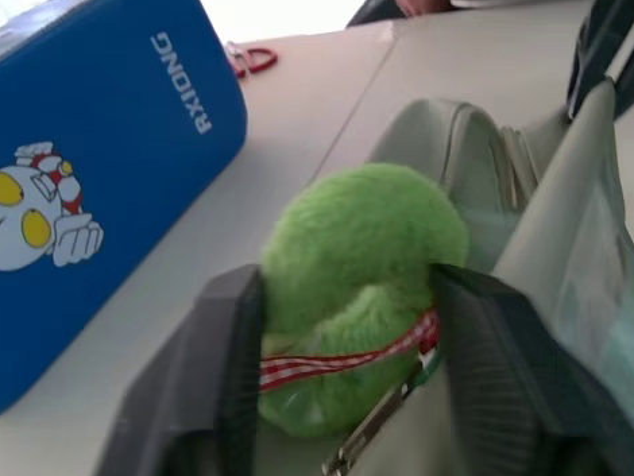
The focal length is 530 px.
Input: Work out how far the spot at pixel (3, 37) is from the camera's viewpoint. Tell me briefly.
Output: 37.4 cm or so.
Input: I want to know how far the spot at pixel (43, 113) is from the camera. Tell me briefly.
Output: It's 35.0 cm away.
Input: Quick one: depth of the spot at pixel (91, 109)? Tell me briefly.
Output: That's 37.9 cm.
